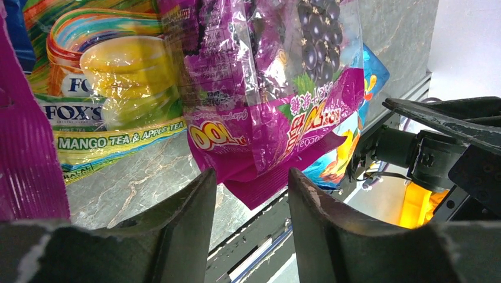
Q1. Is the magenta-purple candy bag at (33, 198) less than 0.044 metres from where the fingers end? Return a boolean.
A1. False

